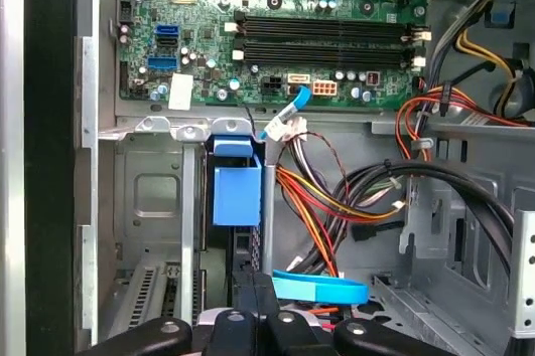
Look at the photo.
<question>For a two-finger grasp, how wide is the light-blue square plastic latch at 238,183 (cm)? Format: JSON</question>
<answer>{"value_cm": 2.0}</answer>
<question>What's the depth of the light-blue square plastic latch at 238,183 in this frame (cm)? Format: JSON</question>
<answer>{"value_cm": 17.6}</answer>
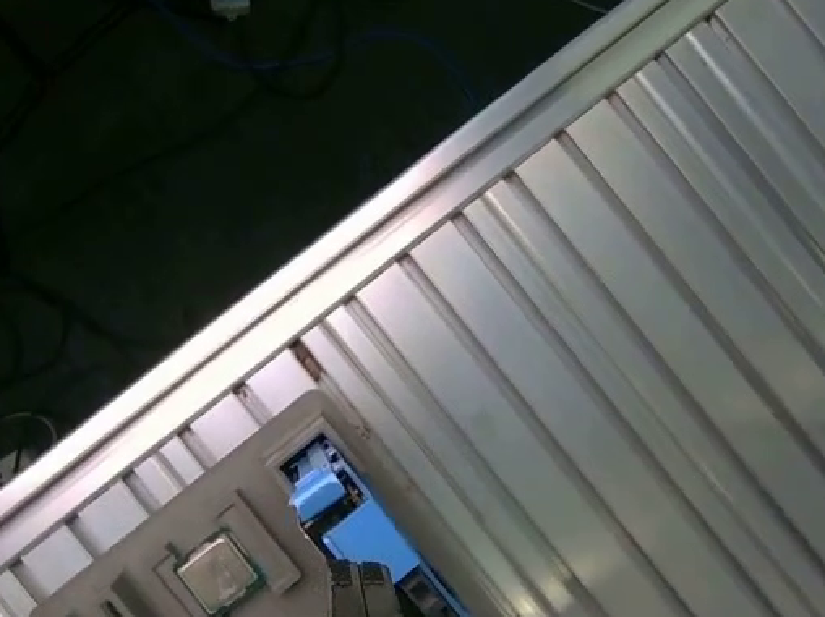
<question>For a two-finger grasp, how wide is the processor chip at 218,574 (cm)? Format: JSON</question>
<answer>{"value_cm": 3.5}</answer>
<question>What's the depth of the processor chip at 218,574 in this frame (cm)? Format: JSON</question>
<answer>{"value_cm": 33.9}</answer>
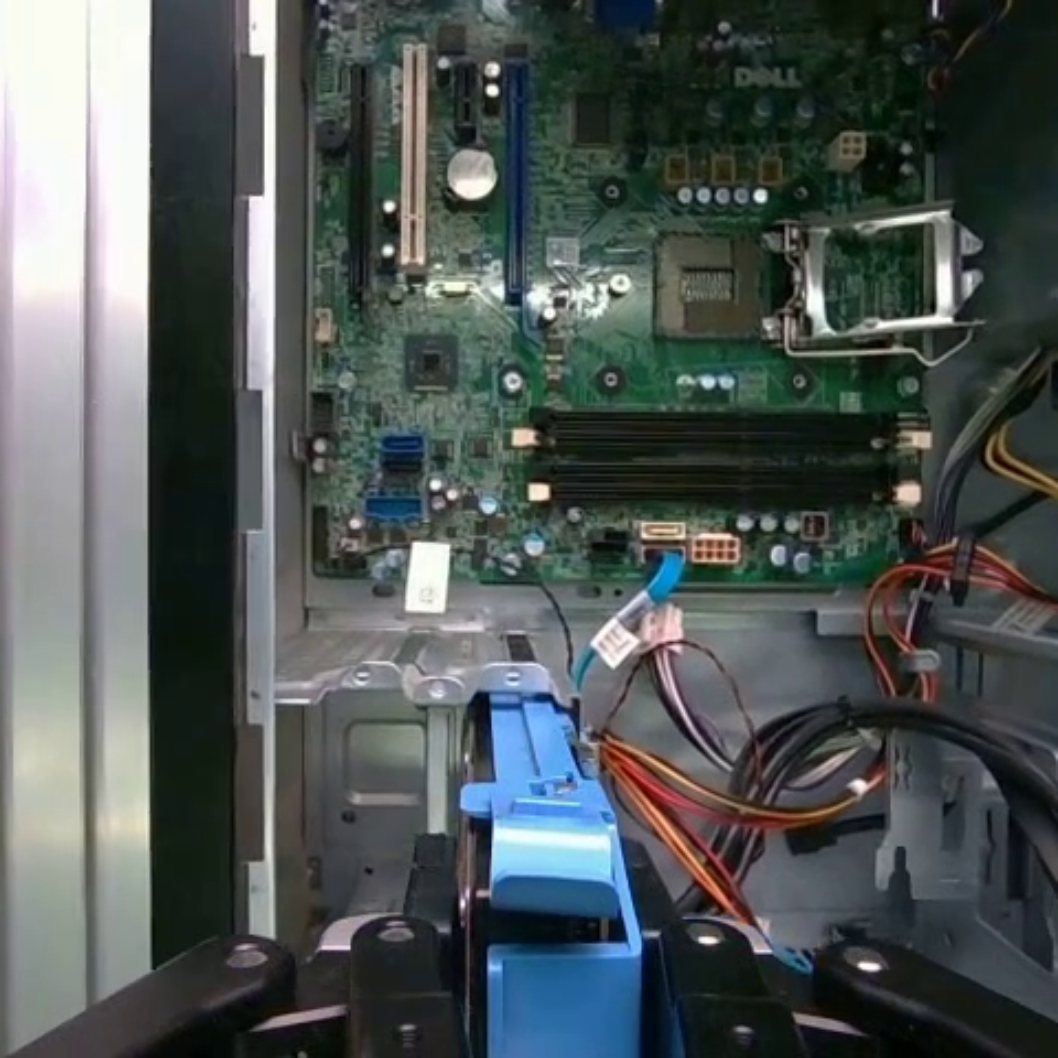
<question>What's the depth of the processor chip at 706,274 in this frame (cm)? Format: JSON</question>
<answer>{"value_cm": 34.3}</answer>
